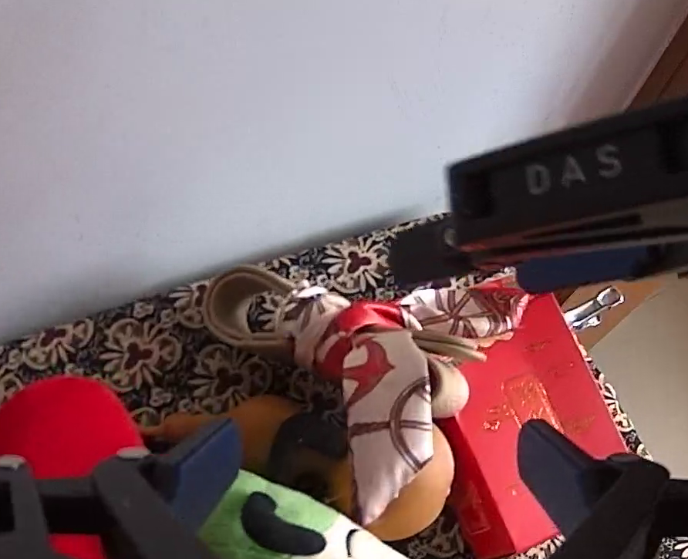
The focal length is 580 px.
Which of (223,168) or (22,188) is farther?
(223,168)

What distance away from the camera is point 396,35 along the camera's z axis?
0.240m

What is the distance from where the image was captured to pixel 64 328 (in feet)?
0.918

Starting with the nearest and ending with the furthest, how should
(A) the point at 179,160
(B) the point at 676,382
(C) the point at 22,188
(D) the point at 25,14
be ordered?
(D) the point at 25,14, (C) the point at 22,188, (A) the point at 179,160, (B) the point at 676,382

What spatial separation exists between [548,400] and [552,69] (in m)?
0.193

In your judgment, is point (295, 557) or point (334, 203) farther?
point (334, 203)

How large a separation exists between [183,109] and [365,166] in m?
0.118

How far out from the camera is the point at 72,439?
0.210m

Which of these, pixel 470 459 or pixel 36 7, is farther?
pixel 470 459

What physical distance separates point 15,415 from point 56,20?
0.158 m

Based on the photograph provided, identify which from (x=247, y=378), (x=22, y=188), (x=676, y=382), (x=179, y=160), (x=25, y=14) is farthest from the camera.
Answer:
(x=676, y=382)

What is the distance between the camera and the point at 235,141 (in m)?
0.255

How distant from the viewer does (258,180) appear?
0.284 m

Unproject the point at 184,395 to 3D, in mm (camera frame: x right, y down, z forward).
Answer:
(-82, 58, 279)

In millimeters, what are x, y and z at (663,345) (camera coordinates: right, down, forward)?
(805, 164, 1269)

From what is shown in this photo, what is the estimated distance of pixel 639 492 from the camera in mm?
80

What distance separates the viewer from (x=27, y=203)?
22.2 cm

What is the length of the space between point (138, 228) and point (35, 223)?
5.4cm

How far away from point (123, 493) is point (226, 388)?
0.677 ft

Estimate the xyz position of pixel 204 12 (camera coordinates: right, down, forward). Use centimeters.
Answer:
(-5.3, -9.9, 19.1)

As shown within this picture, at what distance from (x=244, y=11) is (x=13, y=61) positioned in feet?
0.290

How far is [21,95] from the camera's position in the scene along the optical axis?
180mm

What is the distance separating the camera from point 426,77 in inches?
10.71
